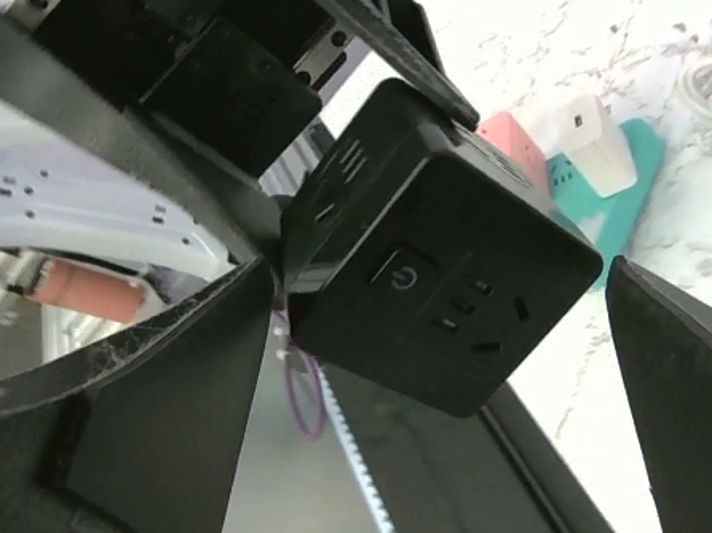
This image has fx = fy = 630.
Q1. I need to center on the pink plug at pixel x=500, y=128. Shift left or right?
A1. Right.

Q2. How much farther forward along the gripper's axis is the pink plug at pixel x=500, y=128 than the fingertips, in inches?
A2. Roughly 10.6 inches.

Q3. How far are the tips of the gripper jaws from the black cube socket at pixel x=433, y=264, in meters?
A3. Roughly 0.007 meters.

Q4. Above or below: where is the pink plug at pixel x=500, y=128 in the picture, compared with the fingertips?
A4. Above.

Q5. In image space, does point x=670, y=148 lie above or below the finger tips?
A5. Above.

